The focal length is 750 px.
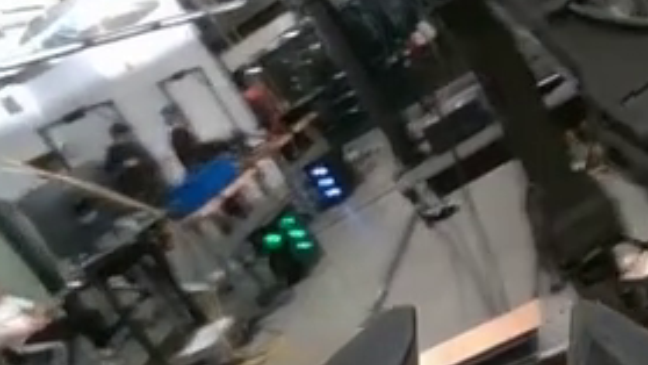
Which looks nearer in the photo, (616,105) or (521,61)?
(616,105)

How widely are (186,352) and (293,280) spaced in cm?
90.3

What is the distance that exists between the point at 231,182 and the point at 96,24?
1.535m

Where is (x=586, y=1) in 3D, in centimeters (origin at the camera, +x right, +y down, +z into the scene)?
(15.8, -11.0, 44.0)

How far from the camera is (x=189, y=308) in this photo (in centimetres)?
468.1

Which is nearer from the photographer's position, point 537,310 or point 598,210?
point 598,210

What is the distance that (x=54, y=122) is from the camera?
17.544 ft

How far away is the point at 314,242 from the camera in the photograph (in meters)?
5.225

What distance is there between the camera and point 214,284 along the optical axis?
4702mm

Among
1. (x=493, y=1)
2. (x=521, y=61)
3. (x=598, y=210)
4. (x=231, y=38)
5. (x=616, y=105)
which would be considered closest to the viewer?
(x=616, y=105)

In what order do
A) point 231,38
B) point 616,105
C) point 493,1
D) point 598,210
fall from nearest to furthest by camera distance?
point 616,105, point 493,1, point 598,210, point 231,38

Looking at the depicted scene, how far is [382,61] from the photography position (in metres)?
1.285

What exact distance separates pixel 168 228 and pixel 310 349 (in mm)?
1288

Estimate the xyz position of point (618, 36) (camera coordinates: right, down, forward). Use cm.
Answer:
(16.9, -8.4, 41.5)

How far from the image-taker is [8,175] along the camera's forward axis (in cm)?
530.6

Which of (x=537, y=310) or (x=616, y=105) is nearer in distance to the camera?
(x=616, y=105)

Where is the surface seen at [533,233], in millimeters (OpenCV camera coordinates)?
(201, 49, 705)

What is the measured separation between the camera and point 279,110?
5517 mm

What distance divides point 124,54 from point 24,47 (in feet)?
2.064

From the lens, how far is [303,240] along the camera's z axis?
5.112m

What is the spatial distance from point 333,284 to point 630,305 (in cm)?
386.5

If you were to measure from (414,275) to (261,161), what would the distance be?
1849 mm

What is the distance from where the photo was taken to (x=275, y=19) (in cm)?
552.6
